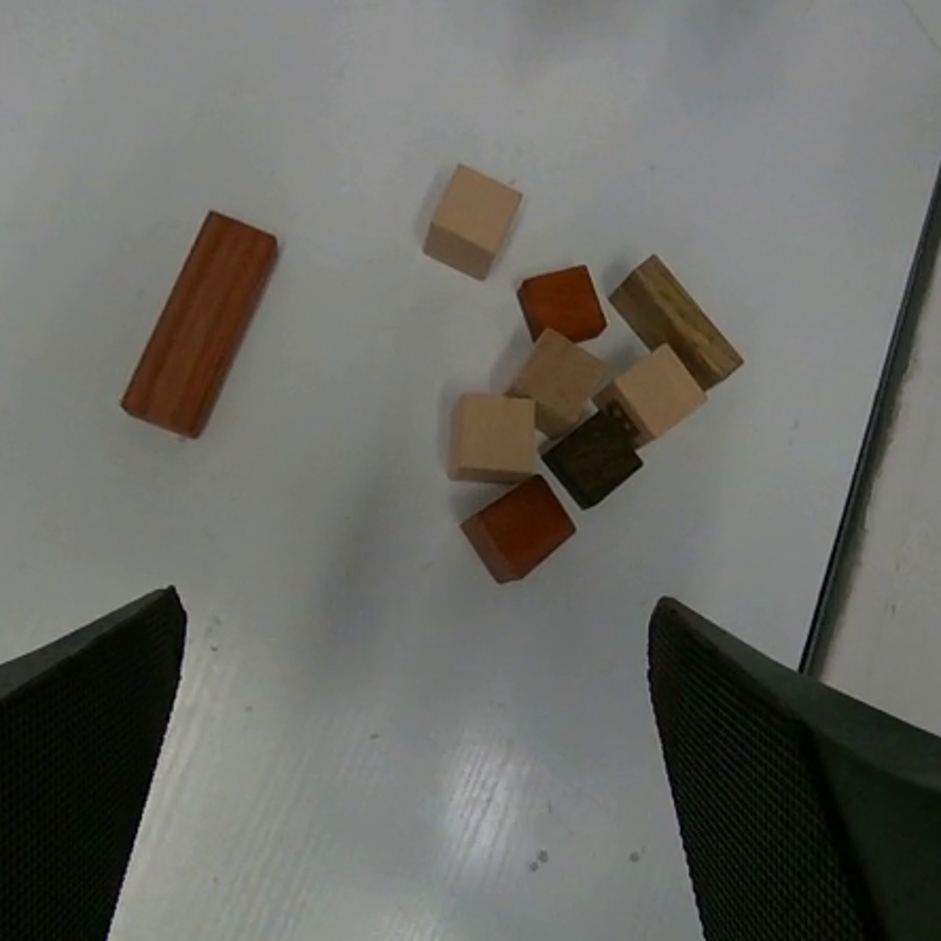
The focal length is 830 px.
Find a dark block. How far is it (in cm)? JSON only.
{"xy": [590, 460], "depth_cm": 34.5}
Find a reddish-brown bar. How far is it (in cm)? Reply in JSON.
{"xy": [215, 302], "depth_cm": 32.9}
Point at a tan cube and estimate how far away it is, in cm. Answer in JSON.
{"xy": [492, 429], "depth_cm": 32.5}
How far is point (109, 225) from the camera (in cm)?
34.2
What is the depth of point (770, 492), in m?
0.371
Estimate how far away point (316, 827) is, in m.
0.322
